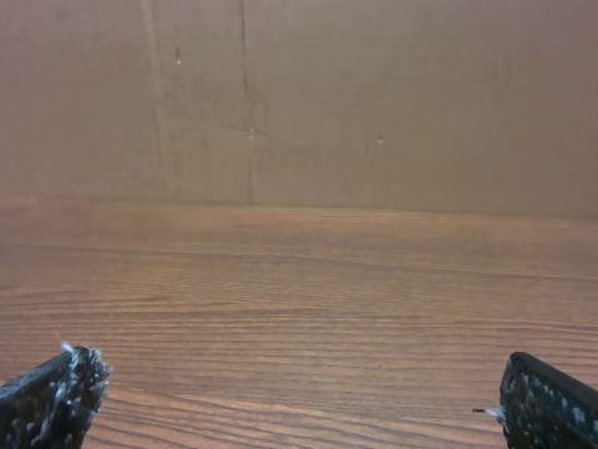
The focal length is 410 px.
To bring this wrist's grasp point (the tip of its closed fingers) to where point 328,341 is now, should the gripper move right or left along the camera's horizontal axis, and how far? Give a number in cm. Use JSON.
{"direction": "right", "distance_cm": 2.5}

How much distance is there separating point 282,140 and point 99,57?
0.979 ft

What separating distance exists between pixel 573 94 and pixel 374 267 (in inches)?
14.19

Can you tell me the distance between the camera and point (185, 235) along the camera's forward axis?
56.6 centimetres

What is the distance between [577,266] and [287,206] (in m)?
0.401

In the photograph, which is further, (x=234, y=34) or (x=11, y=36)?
(x=11, y=36)

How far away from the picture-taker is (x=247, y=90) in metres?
0.589

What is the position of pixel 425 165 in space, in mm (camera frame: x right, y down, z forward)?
(187, -88, 594)

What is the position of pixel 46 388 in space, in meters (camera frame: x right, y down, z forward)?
(-0.047, 0.030, 0.075)

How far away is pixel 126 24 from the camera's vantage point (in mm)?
576

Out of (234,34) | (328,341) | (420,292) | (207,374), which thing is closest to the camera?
(207,374)

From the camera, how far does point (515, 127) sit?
1.819 ft

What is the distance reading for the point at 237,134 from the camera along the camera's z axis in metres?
0.618

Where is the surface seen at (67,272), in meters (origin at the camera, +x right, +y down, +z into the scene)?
(-0.276, 0.057, 0.485)

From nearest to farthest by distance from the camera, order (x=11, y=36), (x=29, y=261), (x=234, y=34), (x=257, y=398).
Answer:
1. (x=257, y=398)
2. (x=29, y=261)
3. (x=234, y=34)
4. (x=11, y=36)

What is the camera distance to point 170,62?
0.590 m

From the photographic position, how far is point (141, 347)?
1.203ft

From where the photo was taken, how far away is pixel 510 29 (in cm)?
50.8

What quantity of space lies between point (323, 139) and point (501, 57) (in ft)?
0.854

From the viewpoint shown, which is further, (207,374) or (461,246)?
(461,246)

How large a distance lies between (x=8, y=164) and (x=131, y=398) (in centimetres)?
58.6

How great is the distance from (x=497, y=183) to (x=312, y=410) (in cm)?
45.1

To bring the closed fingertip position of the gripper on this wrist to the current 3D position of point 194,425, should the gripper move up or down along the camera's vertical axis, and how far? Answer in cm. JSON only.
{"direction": "down", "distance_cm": 11.1}

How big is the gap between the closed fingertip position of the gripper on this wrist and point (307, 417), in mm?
228

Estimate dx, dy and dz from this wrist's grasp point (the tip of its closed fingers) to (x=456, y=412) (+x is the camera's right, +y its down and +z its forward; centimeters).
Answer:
(11.5, 10.4, 20.0)

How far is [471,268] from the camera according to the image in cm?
46.9

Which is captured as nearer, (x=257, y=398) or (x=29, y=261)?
(x=257, y=398)
